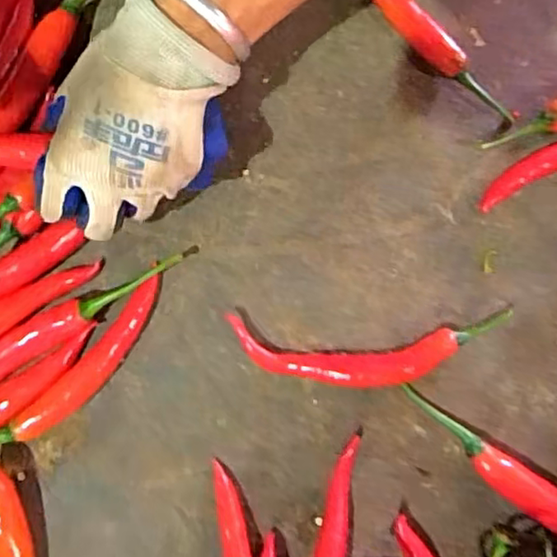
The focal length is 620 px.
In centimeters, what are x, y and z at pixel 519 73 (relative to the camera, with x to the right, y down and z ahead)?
(15.8, -13.6, 39.0)

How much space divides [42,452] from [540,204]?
1.083 ft

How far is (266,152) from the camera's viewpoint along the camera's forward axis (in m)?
0.38

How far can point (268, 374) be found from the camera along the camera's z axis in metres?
0.38

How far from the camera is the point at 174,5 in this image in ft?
0.92

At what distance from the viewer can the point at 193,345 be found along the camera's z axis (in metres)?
0.38

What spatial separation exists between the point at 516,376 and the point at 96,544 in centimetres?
26.0

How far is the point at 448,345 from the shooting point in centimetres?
36.9

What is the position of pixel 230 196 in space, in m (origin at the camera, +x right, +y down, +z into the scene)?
(-0.030, -0.054, 0.382)

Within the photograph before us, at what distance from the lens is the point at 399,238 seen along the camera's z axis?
387mm

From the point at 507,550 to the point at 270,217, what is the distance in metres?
0.23

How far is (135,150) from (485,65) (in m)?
0.24

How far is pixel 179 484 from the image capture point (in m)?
0.38

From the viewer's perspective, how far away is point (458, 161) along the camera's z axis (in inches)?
15.30

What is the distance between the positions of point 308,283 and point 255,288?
1.28 inches

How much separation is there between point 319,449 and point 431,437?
0.07m

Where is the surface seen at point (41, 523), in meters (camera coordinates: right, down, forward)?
(-0.133, 0.132, 0.372)

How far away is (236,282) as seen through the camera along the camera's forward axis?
0.38 metres
